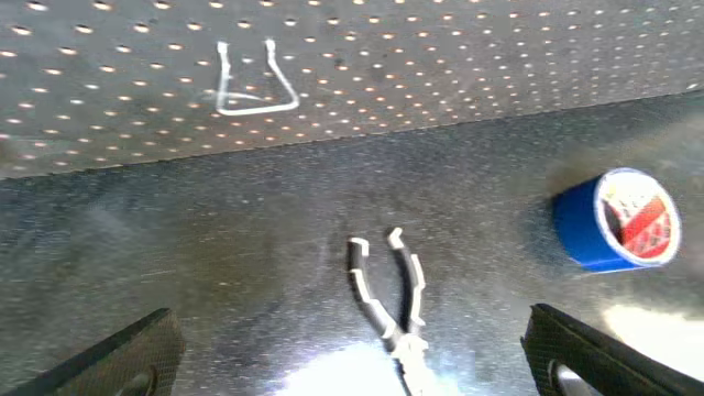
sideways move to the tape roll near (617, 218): Right: 27.0 centimetres.
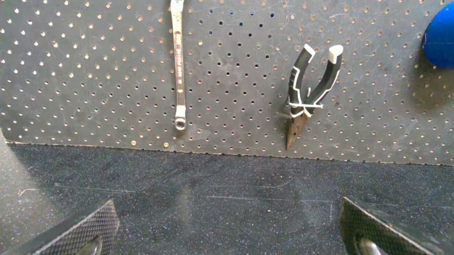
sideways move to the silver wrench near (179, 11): Left: 5.8 centimetres.
